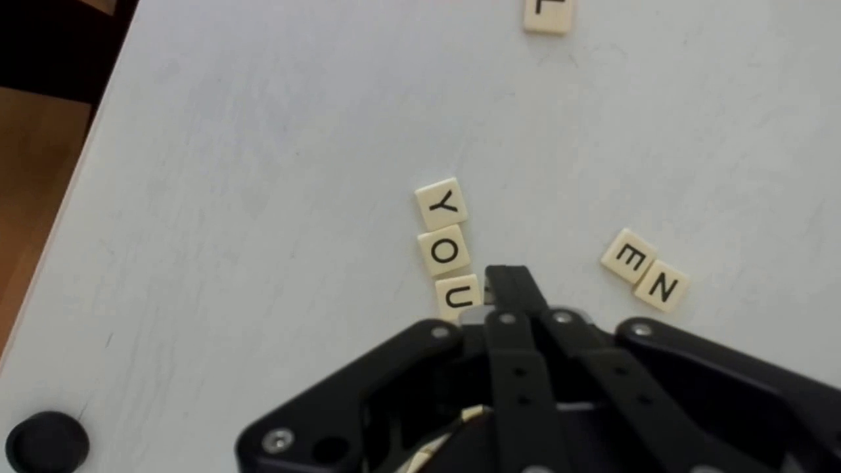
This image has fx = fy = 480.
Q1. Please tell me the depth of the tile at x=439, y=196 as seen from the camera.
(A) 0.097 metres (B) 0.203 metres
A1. B

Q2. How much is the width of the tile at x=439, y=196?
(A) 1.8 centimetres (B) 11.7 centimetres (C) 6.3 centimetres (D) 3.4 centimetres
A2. A

